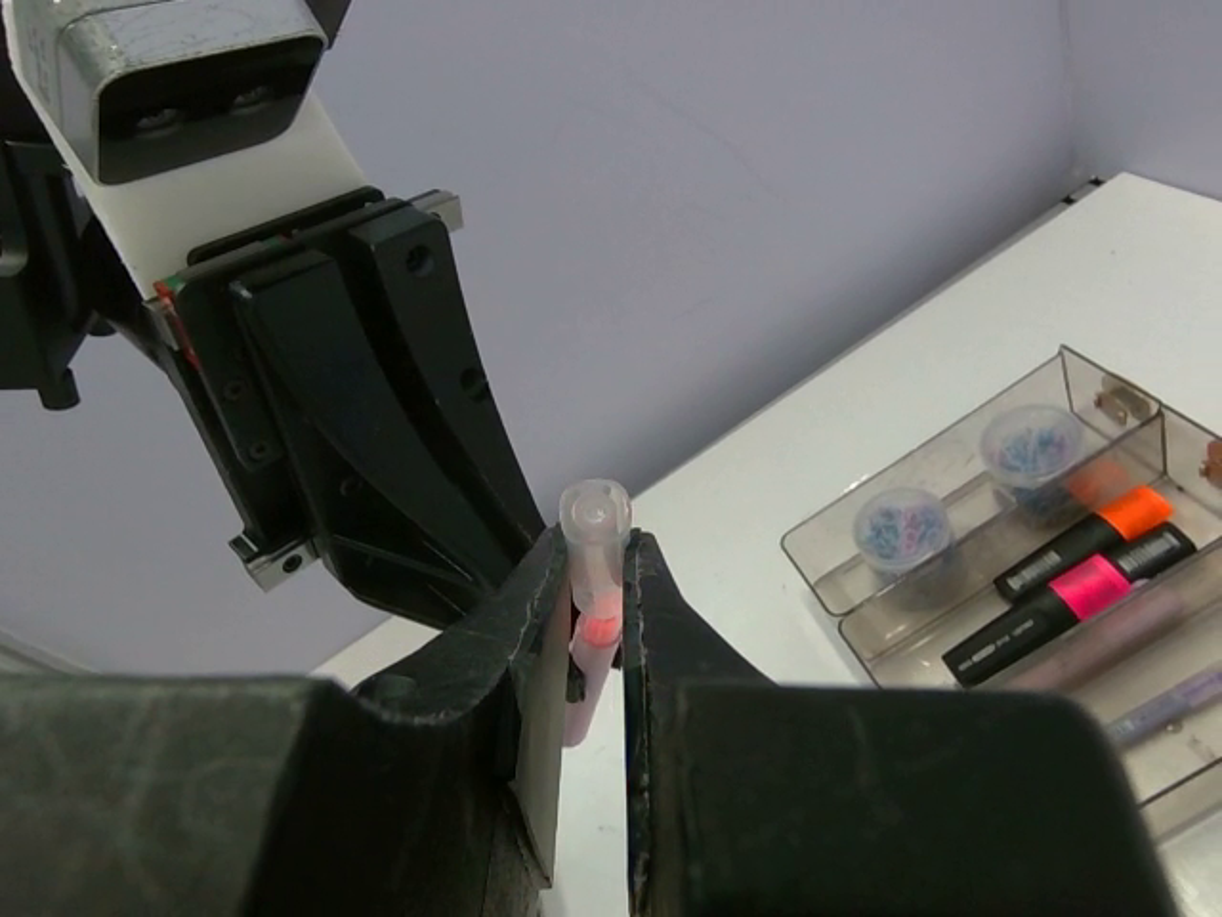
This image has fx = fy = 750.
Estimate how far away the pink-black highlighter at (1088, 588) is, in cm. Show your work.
True size ≈ 15.3 cm
Endpoints: (951, 670), (1183, 533)
Apparent size = √((1183 - 951)² + (670 - 533)²) = 269 px
Distance from the camera = focal length × true size / apparent size = 750 × 15.3 / 269 = 42.7 cm
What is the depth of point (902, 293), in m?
0.712
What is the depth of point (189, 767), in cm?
3.1
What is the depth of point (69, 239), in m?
0.223
